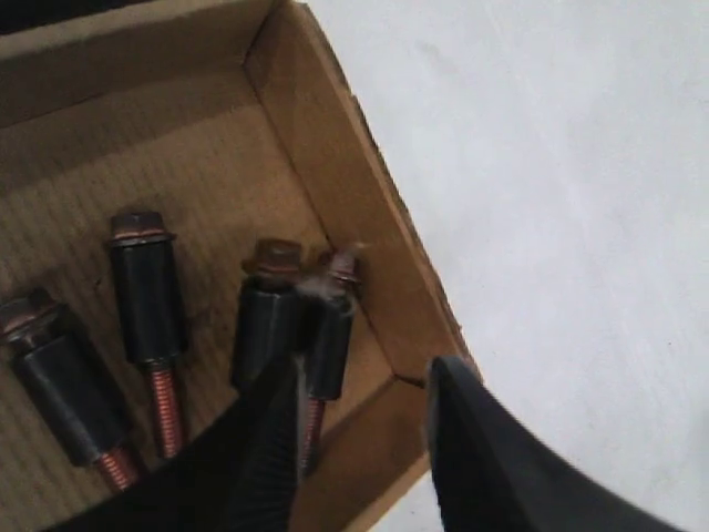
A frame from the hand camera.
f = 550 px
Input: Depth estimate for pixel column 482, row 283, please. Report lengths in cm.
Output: The camera is 24.3 cm from pixel column 482, row 283.
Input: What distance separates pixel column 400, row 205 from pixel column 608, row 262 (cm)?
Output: About 16.8 cm, straight-line.
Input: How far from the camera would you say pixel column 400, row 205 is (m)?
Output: Roughly 0.174 m.
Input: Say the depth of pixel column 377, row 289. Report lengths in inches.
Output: Roughly 7.6 in from the viewpoint.
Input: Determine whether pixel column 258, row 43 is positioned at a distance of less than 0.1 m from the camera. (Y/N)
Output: N
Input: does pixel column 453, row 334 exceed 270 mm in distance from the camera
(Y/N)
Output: N
